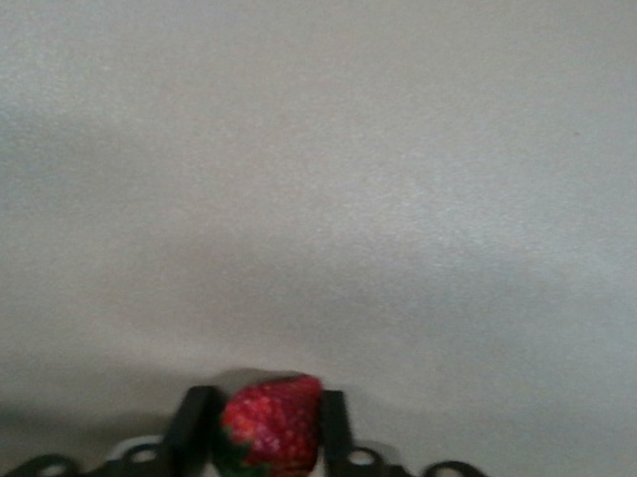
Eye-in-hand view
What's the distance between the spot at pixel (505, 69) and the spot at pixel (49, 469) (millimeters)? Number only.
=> 171
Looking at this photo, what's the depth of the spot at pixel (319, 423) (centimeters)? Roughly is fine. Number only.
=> 14
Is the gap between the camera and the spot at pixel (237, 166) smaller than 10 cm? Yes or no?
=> no
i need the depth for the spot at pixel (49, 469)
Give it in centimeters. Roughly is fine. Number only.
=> 10
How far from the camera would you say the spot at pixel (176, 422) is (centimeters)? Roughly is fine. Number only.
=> 13
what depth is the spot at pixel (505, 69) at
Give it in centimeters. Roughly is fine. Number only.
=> 17
